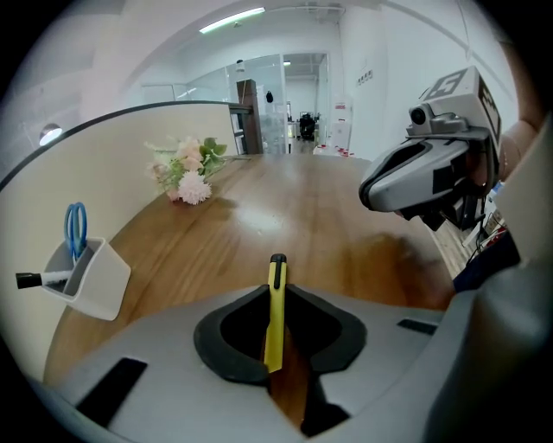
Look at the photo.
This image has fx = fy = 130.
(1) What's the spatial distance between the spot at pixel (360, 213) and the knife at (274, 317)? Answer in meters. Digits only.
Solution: 0.180
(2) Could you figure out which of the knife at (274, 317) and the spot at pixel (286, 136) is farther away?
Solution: spot at pixel (286, 136)
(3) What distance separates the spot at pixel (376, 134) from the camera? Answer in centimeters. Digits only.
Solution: 105.4
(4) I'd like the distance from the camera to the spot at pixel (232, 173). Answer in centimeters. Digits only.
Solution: 33.8
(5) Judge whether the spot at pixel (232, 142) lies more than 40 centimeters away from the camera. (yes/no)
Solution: yes
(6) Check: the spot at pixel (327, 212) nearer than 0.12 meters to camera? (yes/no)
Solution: no
